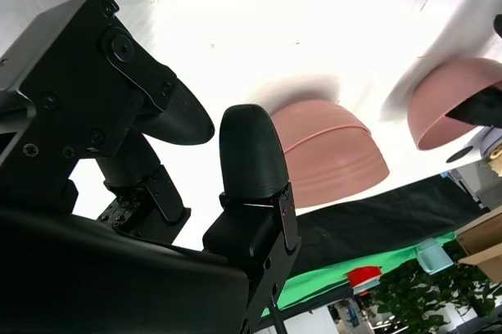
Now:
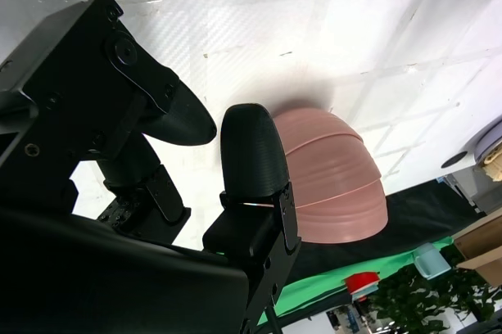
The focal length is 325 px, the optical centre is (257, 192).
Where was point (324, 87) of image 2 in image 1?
[331, 79]
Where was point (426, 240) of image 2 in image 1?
[429, 235]
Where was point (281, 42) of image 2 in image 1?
[288, 32]
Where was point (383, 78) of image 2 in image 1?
[391, 71]
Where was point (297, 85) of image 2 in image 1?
[304, 77]
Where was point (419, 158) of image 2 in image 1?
[424, 152]
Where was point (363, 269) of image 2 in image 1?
[365, 264]
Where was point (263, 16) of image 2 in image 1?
[271, 6]
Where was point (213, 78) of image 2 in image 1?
[219, 68]
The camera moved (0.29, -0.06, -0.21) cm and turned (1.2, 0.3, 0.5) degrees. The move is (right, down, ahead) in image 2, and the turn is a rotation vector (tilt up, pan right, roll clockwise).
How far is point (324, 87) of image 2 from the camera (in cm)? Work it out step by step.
Match in image 1: (331, 79)
Lens distortion: small
Without the rotation = (331, 79) rotated by (-1.2, -0.3, -0.5) degrees = (328, 86)
Disparity in x = 328 − 324 = 4 px, too small to triangulate
Estimated depth ≈ 32.4 cm
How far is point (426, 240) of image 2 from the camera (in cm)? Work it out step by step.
Match in image 1: (429, 235)
Lens distortion: small
Without the rotation = (429, 235) rotated by (-1.2, -0.3, -0.5) degrees = (428, 240)
Disparity in x = 428 − 426 = 2 px, too small to triangulate
Estimated depth ≈ 86.4 cm
